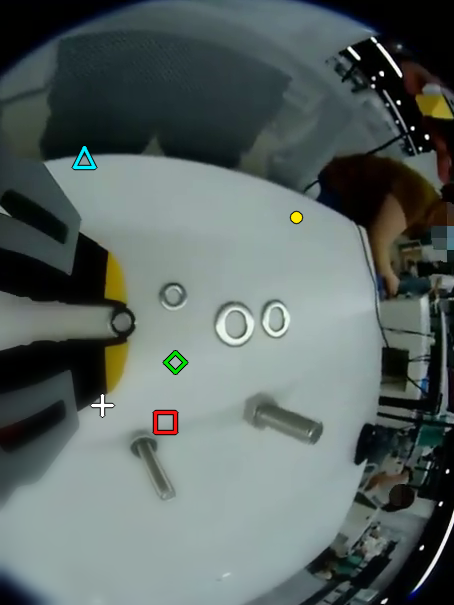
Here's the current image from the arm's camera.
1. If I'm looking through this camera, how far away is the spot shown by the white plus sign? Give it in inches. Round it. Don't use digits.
Four inches.
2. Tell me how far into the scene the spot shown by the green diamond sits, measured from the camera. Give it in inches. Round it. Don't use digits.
Six inches.
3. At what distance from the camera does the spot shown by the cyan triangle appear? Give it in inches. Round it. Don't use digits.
Four inches.
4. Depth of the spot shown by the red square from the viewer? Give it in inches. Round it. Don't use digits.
Five inches.
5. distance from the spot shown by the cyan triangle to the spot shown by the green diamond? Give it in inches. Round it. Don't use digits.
Seven inches.
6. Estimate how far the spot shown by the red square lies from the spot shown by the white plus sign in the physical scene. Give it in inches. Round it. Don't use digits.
Two inches.
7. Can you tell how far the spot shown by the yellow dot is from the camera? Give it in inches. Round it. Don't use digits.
Nine inches.
